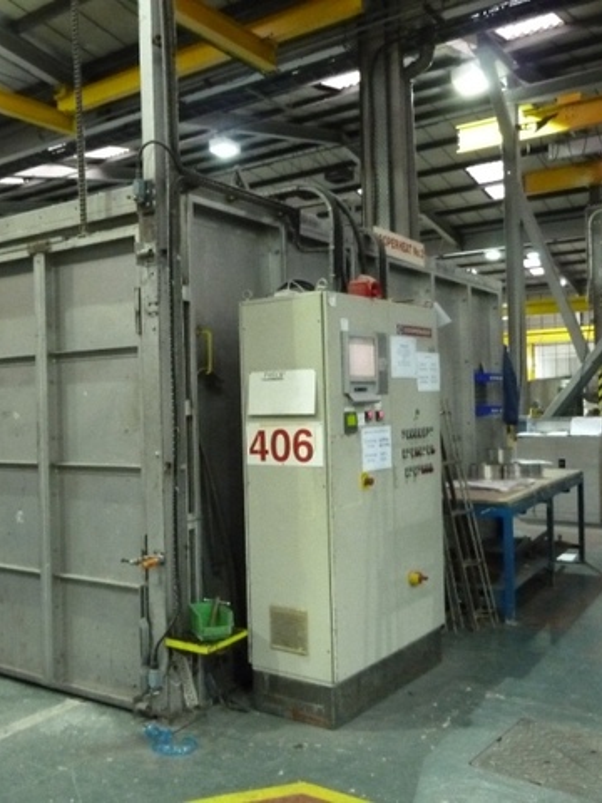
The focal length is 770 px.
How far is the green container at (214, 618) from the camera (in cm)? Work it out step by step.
Endpoints: (189, 620), (234, 620)
Physical span ≈ 22.7 cm
Span in pixels = 234 − 189 = 45 px
Distance from the camera = focal length × physical span ÷ span in pixels = 770 × 22.7 ÷ 45 = 388.4 cm
